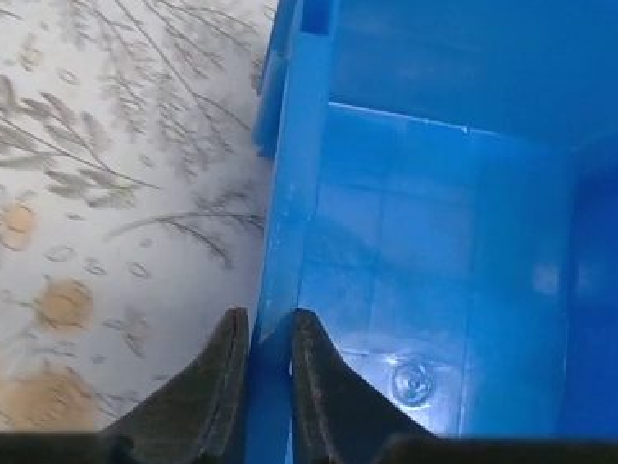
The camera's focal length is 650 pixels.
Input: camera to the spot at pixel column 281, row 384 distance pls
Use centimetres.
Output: 14.1 centimetres
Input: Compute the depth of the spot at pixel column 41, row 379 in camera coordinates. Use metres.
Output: 0.239 metres
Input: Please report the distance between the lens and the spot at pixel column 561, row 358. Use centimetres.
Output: 26.8 centimetres
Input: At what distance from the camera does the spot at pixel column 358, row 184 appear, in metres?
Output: 0.263 metres
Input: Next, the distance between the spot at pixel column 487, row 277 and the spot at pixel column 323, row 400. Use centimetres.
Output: 19.1 centimetres
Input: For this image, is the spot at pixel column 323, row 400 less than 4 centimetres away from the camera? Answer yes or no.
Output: No
